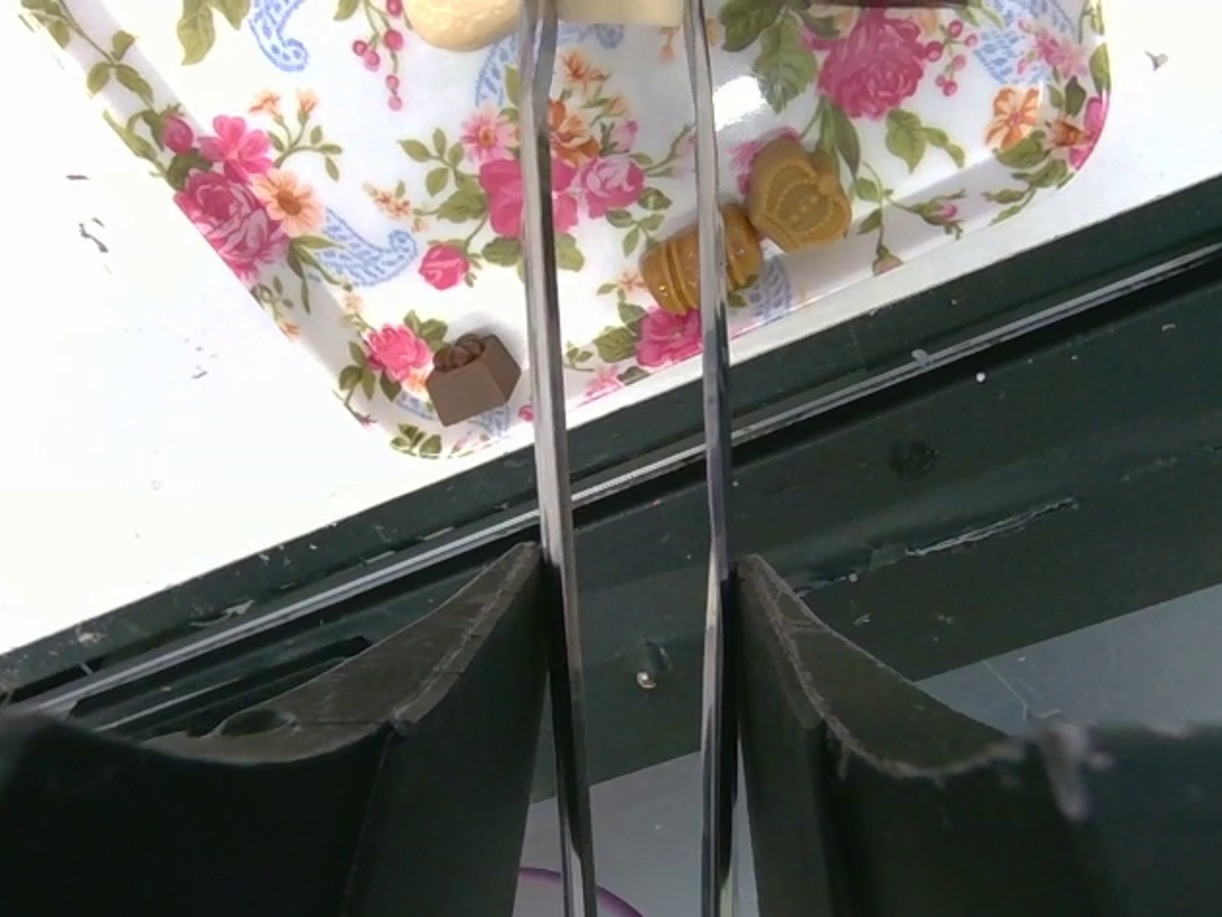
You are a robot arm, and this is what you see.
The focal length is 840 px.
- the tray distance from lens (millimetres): 217
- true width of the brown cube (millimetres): 26
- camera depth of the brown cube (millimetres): 229
